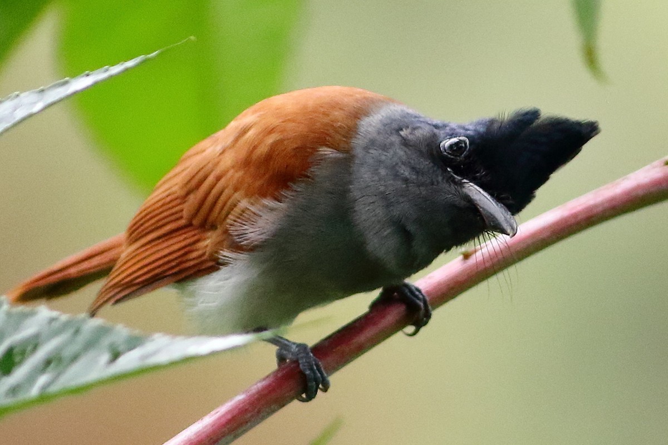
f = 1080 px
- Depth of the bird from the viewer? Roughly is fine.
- About 9 inches.
